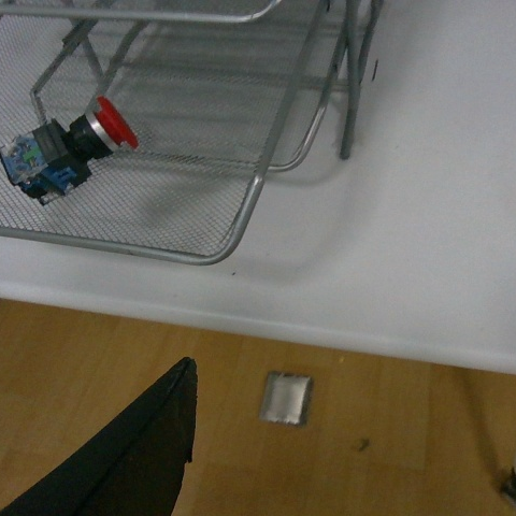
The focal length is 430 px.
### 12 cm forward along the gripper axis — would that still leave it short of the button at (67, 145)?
Yes

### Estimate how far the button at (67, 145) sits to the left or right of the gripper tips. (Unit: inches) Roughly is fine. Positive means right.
-7

